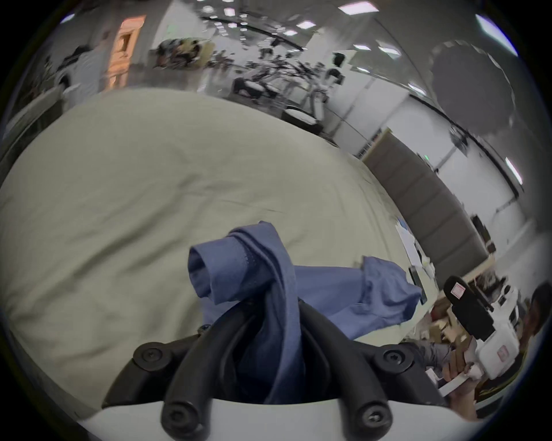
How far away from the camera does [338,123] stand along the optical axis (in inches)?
117.82

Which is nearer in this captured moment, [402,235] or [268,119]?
[402,235]

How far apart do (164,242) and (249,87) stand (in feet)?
12.63

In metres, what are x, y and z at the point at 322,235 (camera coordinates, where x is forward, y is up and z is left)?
(0.350, -0.032, -0.101)

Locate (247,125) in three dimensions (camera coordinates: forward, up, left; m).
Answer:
(0.582, 0.387, 0.116)

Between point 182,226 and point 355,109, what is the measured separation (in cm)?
370.7

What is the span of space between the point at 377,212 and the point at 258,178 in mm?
544

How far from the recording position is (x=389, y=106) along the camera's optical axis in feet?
5.98

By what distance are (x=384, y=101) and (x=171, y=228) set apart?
11.058 feet

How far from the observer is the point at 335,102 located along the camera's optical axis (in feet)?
10.09

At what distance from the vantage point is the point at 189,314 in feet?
0.51

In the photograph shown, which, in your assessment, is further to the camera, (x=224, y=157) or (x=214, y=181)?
(x=224, y=157)

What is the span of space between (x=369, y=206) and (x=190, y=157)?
655 millimetres

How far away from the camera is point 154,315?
134 mm

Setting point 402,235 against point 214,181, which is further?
point 402,235

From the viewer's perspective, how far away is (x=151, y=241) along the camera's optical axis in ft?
0.60

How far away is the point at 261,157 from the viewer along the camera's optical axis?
449mm

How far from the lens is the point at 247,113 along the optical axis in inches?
27.53

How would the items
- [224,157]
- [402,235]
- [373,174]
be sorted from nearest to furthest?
[224,157]
[402,235]
[373,174]

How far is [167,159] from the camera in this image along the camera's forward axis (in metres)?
0.29

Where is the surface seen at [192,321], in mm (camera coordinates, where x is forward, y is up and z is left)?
(153, -119, 98)

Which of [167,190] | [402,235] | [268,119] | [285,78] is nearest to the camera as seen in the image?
[167,190]

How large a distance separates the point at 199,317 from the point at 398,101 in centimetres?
324.7
